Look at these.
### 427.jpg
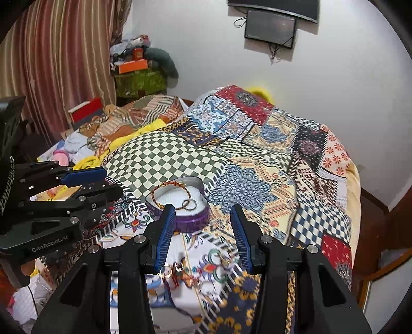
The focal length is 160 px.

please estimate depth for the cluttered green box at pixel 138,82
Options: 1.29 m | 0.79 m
1.29 m

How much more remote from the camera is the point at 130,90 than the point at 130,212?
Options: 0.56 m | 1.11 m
1.11 m

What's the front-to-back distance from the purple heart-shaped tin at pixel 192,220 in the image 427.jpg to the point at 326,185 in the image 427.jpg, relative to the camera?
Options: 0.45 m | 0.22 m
0.22 m

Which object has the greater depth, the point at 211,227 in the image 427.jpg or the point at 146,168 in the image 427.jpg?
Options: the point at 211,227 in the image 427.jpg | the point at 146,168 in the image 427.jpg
the point at 146,168 in the image 427.jpg

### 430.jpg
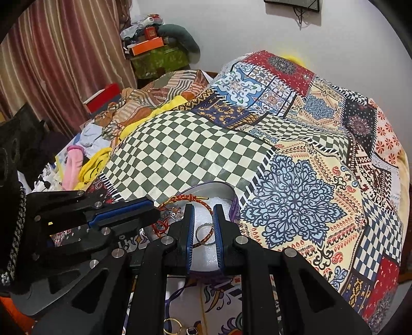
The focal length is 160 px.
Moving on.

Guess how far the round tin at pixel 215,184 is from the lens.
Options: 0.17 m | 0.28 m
0.17 m

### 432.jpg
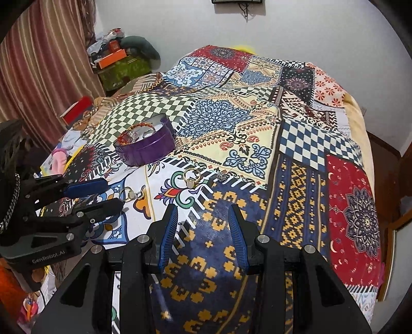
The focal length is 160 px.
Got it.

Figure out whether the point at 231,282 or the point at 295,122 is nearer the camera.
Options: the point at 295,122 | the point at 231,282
the point at 231,282

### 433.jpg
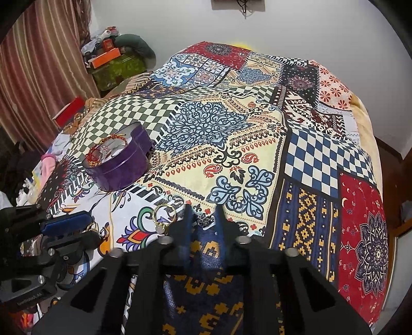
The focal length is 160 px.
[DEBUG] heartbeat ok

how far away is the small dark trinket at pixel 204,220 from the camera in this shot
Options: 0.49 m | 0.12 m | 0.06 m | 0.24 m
0.12 m

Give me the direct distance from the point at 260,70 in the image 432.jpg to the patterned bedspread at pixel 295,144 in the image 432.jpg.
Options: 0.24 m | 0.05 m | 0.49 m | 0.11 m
0.49 m

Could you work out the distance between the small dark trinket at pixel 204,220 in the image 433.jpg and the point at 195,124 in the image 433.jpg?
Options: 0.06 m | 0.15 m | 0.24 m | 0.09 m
0.15 m

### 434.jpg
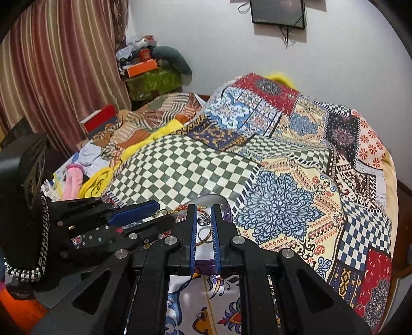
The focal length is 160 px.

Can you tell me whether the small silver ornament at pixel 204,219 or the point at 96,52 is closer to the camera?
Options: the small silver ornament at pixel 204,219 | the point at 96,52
the small silver ornament at pixel 204,219

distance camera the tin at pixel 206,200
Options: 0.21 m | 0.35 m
0.21 m

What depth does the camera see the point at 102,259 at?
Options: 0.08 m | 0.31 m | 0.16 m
0.08 m

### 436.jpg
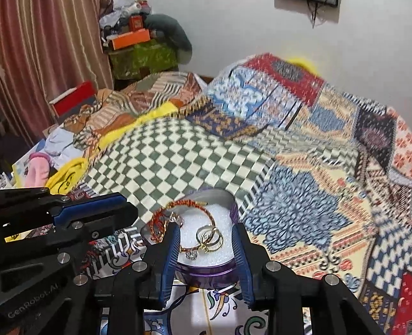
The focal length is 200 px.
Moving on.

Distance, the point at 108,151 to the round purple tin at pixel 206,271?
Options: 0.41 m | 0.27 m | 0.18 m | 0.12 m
0.27 m

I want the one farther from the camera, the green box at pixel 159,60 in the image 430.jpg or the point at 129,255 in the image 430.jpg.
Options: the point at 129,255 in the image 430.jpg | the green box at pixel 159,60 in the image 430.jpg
the green box at pixel 159,60 in the image 430.jpg

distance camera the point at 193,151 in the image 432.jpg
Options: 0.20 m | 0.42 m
0.20 m

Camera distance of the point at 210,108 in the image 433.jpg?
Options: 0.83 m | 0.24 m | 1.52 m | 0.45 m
0.24 m

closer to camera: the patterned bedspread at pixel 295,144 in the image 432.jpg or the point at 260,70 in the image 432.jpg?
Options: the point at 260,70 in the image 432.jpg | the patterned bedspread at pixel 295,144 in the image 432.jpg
the patterned bedspread at pixel 295,144 in the image 432.jpg

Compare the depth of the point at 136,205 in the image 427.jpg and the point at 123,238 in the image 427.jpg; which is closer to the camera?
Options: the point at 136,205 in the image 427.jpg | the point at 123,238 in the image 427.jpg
the point at 123,238 in the image 427.jpg

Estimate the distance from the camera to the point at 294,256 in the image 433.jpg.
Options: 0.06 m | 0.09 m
0.06 m

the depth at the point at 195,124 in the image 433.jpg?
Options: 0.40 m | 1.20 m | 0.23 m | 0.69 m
0.23 m

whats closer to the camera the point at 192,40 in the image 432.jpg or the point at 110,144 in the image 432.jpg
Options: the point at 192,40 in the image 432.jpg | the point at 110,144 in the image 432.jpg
the point at 110,144 in the image 432.jpg

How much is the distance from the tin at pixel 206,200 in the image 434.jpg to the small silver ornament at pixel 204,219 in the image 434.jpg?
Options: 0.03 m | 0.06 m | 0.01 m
0.03 m

